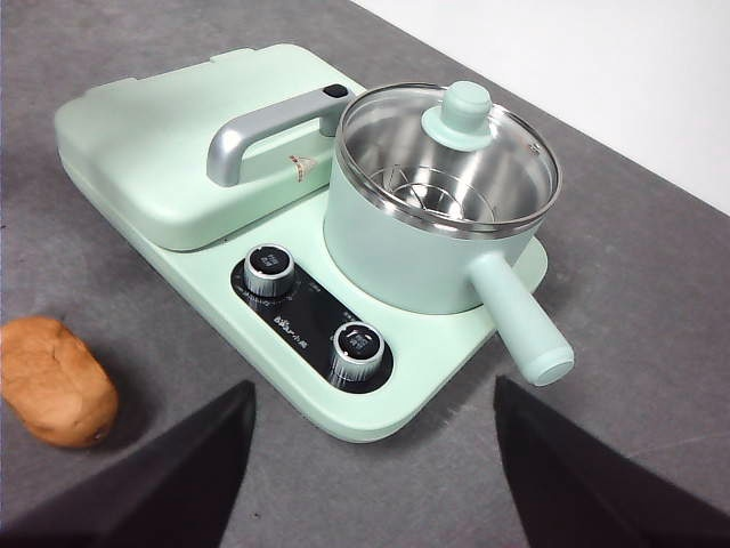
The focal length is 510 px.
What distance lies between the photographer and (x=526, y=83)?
2.424 ft

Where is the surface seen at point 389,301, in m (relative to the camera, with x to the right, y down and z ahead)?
(0.011, 0.021, 0.368)

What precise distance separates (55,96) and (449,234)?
0.477 m

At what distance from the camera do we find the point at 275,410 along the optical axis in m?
0.359

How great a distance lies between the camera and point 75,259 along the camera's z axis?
411mm

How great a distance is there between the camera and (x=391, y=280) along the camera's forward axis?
0.352m

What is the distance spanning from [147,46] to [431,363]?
561 mm

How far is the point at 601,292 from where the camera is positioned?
0.505 m

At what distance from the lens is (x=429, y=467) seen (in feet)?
1.159

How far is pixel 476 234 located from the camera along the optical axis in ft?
1.026

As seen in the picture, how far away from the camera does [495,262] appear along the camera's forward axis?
32.6 cm

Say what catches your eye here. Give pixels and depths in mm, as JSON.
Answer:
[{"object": "steamer", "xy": [399, 244], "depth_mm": 326}]

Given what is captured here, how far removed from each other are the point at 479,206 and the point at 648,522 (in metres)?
0.349

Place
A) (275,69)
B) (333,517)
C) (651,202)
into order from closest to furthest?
(333,517) < (275,69) < (651,202)

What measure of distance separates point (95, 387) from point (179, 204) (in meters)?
0.127

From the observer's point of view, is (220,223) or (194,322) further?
(194,322)

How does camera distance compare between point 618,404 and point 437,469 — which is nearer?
point 437,469

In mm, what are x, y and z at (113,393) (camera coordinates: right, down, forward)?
(-156, 73, 311)
